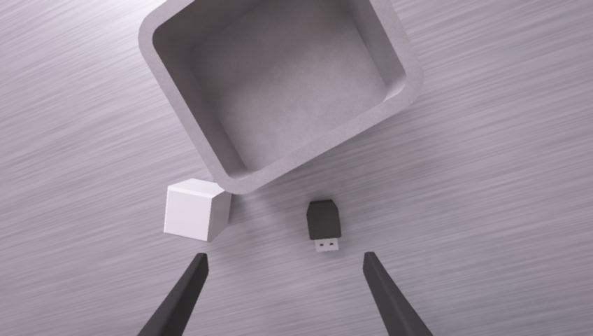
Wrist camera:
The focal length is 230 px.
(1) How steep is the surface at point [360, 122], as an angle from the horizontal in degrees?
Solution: 0 deg
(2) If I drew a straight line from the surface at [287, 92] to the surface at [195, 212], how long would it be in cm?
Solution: 8.6 centimetres
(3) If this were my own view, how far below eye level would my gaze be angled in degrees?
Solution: 81 deg
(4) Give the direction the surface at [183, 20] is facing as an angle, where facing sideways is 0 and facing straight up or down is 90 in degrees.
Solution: 0 deg
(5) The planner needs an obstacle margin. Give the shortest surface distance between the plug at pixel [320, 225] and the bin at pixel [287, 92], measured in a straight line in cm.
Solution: 2.6 centimetres
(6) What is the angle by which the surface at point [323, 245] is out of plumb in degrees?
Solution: 90 deg
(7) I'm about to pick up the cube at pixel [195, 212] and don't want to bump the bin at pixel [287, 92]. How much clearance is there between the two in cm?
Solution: 1.0 centimetres
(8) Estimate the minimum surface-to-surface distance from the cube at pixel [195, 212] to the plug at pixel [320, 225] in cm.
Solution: 5.1 centimetres
